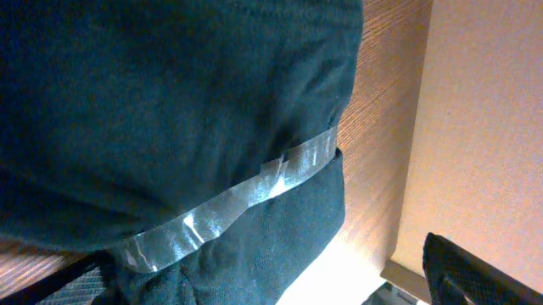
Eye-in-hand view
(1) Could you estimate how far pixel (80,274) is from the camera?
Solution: approximately 6.8 centimetres
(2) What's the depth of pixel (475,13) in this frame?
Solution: approximately 21.5 centimetres
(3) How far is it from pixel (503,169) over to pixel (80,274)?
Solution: approximately 33.0 centimetres
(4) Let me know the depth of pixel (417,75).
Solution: approximately 25.5 centimetres
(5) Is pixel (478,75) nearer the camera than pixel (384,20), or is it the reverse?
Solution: pixel (384,20)
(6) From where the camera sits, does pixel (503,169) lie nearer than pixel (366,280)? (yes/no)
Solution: yes
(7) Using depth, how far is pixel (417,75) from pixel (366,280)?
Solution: approximately 25.1 centimetres
